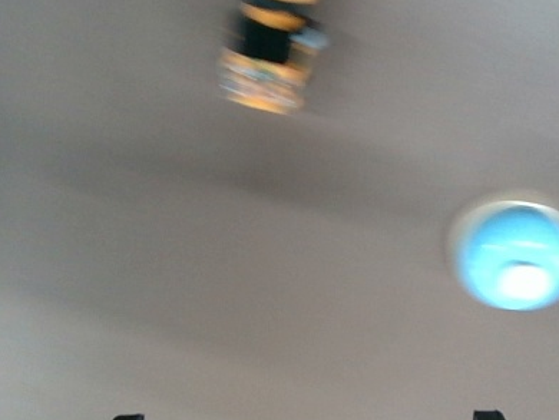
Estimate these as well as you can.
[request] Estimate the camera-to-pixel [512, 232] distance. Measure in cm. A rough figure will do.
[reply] 27 centimeters
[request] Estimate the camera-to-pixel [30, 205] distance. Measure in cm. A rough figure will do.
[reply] 36 centimeters
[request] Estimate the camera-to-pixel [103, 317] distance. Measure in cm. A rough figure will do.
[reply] 38 centimeters
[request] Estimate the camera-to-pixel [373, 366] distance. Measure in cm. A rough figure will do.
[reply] 35 centimeters
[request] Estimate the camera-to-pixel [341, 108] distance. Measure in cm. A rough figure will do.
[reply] 29 centimeters
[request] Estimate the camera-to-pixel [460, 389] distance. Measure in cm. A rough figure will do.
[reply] 35 centimeters
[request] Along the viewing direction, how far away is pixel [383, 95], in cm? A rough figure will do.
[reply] 28 centimeters
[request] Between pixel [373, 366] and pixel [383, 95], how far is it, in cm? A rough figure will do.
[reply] 18 centimeters
